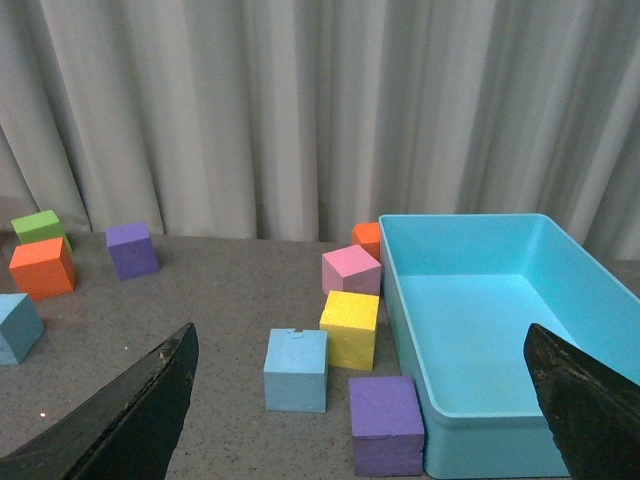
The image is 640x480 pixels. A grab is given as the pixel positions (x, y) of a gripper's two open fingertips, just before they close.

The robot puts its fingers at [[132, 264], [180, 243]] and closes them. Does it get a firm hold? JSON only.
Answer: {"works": false, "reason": "slips"}

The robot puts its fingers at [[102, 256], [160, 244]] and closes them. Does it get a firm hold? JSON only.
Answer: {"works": true}

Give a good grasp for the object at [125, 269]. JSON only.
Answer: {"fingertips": [[104, 257], [159, 243]]}

